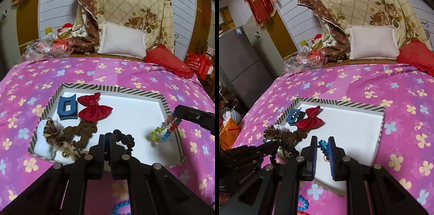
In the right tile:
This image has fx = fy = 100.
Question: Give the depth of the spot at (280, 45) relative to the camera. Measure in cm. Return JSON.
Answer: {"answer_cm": 110.3}

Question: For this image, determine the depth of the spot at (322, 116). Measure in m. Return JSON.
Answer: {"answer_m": 0.326}

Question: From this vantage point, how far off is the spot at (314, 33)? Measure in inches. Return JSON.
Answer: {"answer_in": 34.7}

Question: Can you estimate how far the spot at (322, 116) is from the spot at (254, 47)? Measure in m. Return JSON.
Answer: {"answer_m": 1.932}

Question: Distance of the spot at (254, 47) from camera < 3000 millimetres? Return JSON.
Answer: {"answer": true}

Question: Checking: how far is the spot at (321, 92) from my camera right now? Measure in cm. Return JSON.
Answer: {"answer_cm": 44.2}

